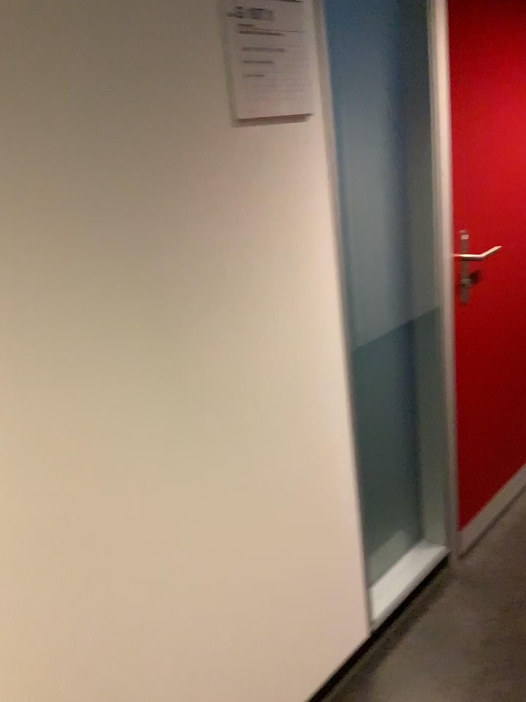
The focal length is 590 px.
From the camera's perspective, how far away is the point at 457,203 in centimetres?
180

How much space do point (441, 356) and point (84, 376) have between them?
1200 millimetres

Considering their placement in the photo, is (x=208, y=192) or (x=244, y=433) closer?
(x=208, y=192)

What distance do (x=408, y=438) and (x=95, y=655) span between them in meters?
1.19

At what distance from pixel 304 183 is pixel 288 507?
0.73m

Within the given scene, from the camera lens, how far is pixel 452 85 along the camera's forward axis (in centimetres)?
165

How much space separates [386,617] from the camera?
1.80 meters

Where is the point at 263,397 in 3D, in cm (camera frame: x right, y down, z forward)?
(0, 12, 125)

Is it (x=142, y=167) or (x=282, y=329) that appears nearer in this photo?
(x=142, y=167)

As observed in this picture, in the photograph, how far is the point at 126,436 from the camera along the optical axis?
1.02m

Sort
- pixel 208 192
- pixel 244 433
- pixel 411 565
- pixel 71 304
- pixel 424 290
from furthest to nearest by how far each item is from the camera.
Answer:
pixel 411 565, pixel 424 290, pixel 244 433, pixel 208 192, pixel 71 304

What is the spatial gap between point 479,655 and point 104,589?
1202 mm

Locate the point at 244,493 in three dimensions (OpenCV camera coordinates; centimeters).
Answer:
(-4, 32, 125)

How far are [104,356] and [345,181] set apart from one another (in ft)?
2.72

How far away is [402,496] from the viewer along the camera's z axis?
1949 millimetres

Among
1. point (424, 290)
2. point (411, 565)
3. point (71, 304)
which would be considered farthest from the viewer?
point (411, 565)

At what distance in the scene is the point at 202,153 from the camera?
1.05m

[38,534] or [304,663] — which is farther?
[304,663]

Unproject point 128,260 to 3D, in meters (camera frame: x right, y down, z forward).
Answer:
(-0.22, -0.14, 0.98)

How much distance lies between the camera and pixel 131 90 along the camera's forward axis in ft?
3.07

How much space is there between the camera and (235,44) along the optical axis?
1.07 metres

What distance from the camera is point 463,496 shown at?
2127mm

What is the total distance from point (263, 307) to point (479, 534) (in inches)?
58.4
